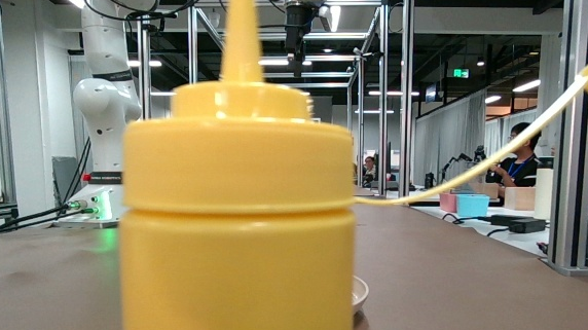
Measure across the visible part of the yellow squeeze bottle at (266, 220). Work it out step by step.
Physical span ≈ 5.5 cm
Opposite edges: (121, 220), (354, 220)
Span in pixels = 354 − 121 = 233 px
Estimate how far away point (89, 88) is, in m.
1.017
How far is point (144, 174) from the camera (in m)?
0.086
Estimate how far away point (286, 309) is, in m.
0.088
